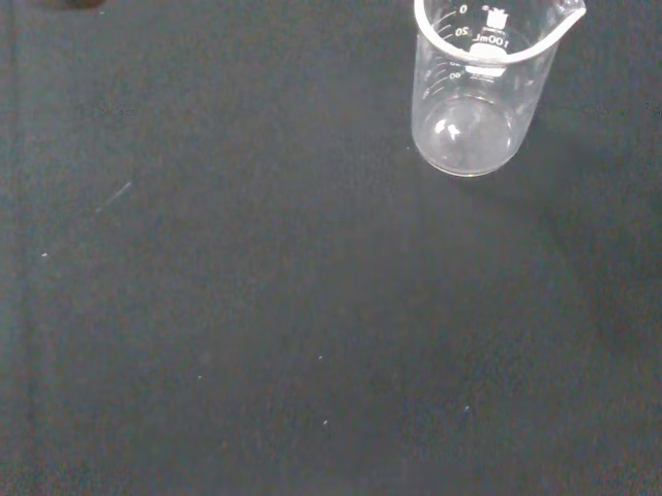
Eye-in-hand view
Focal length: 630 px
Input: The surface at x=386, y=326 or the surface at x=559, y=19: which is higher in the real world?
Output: surface at x=559, y=19
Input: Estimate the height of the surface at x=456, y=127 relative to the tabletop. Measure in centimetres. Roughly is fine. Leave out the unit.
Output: 3
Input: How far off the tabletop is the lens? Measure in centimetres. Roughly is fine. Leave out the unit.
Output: 25
